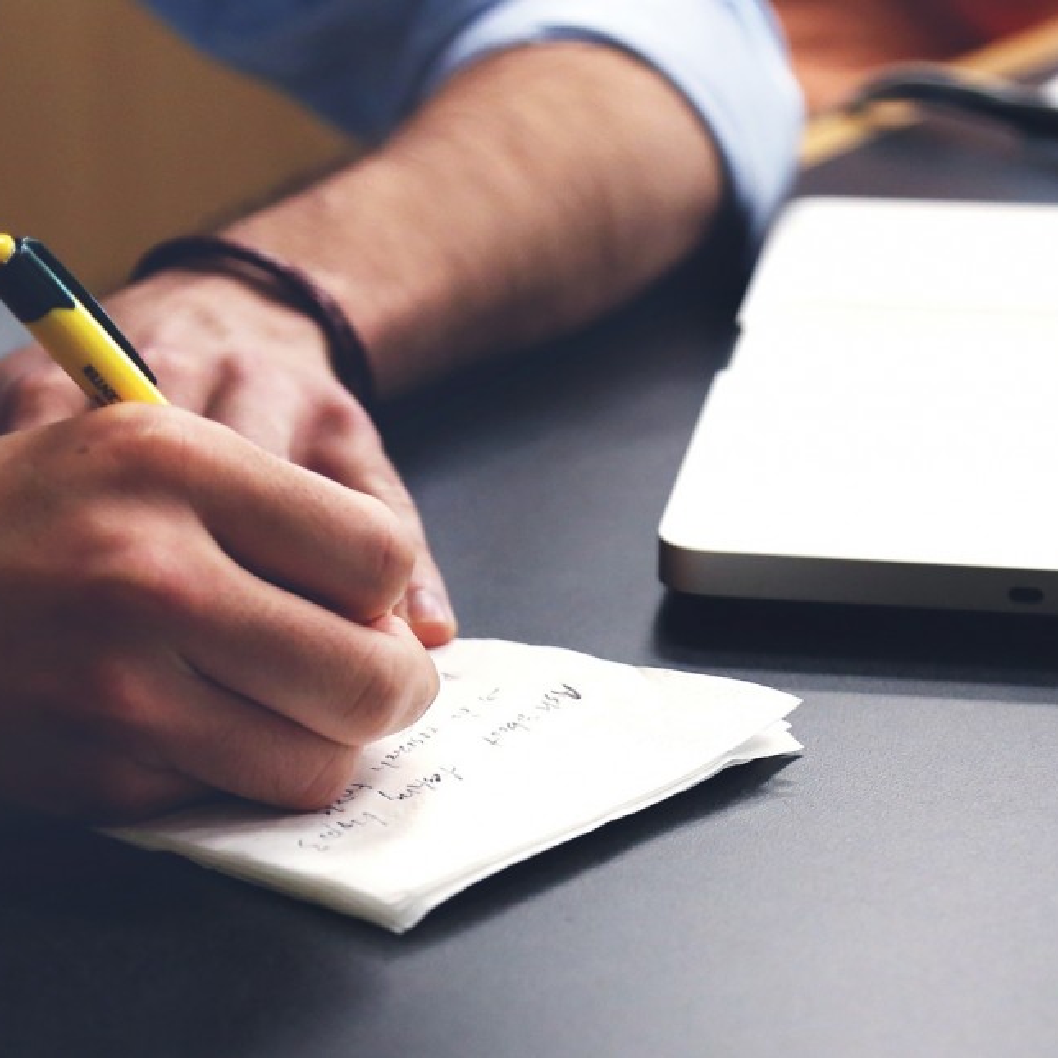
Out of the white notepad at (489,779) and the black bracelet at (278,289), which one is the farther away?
the black bracelet
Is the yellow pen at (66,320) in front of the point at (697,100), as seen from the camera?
yes
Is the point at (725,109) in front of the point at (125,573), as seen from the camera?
no
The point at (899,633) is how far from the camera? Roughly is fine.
541mm
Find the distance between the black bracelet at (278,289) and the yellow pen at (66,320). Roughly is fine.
173mm
